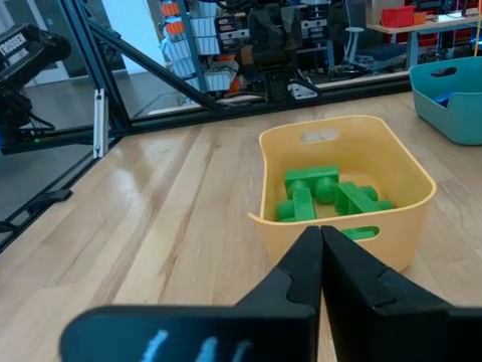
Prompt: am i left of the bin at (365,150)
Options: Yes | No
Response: Yes

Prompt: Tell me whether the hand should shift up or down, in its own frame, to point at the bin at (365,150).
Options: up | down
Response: down

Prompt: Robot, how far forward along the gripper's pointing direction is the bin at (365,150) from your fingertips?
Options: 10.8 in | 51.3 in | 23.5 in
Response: 10.8 in

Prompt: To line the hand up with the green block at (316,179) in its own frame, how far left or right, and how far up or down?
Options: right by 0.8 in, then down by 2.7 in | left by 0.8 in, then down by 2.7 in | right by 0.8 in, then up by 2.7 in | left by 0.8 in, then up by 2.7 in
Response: right by 0.8 in, then down by 2.7 in

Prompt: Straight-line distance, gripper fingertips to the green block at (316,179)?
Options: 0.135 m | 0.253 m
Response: 0.253 m

